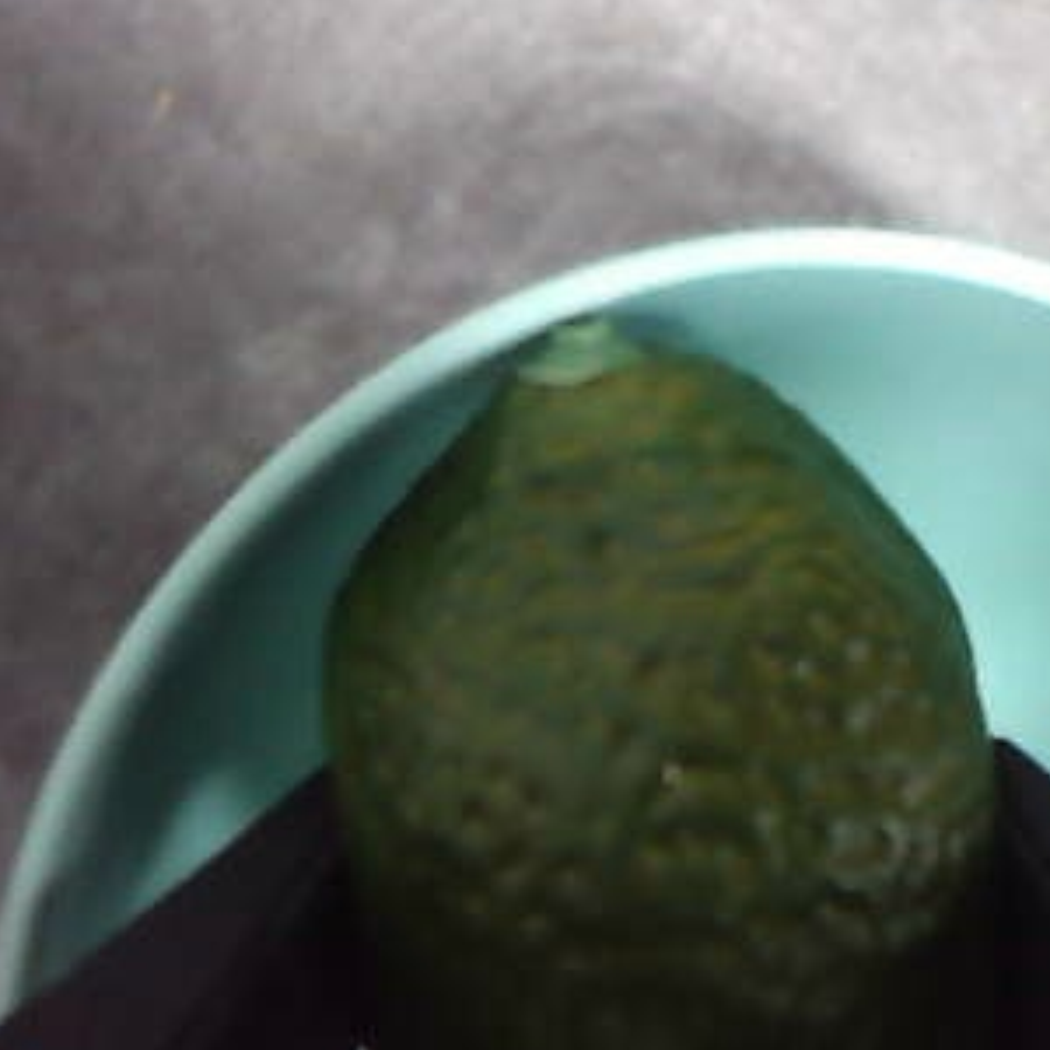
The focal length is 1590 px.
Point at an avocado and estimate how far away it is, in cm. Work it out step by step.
Location: (652, 722)
Endpoints: (345, 822), (993, 768)
Apparent size = sqrt((993 - 345)^2 + (822 - 768)^2) = 650 px
Actual size ≈ 4.4 cm
Distance = focal length * actual size / apparent size = 1590 * 4.4 / 650 = 10.8 cm
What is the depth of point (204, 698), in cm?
12.5
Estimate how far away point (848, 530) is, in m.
0.110
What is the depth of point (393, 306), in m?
0.172
